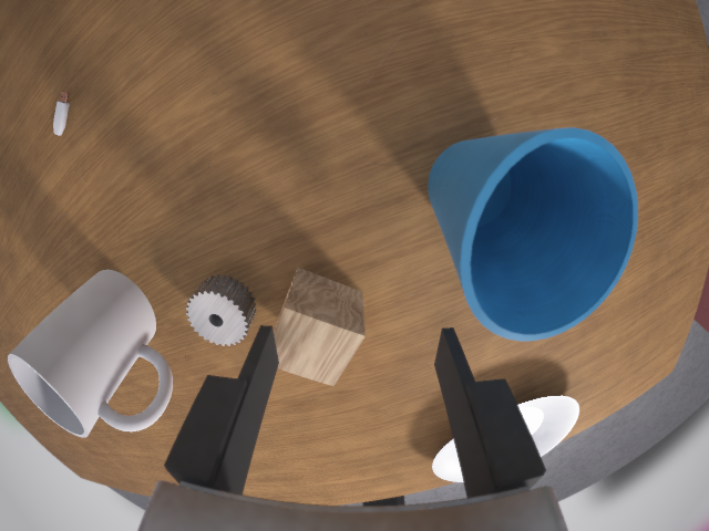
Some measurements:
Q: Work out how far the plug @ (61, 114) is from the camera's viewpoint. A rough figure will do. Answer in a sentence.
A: The camera is 5 in from the plug @ (61, 114).
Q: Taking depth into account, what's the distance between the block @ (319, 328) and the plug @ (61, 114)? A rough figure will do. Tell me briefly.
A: Close to 9 in.
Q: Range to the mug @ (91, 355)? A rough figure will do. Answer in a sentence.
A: It's roughly 5 in from the lens.
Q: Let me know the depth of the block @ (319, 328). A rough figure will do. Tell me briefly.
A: Somewhere near 6 in.
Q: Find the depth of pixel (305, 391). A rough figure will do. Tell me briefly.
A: 9 in or so.
